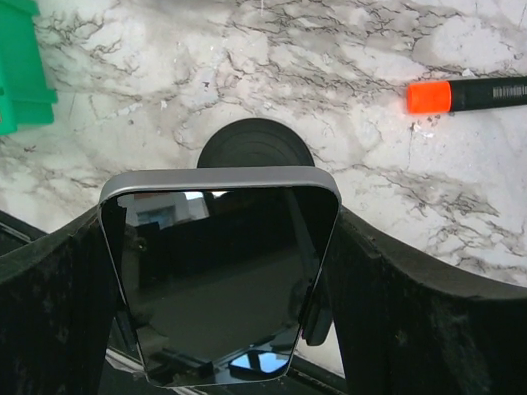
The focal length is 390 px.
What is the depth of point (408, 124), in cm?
35.5
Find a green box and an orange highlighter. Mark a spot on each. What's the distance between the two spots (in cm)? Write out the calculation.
Green box: at (6, 10), depth: about 34.9 cm
Orange highlighter: at (477, 94), depth: about 33.0 cm
Offset across the image: about 42.0 cm
Depth offset = 34.9 - 33.0 = 1.9 cm
Distance = sqrt(offset across the image^2 + depth offset^2) = sqrt(42.0^2 + 1.9^2) = 42.0 cm
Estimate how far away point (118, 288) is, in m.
0.13
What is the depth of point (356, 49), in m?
0.35
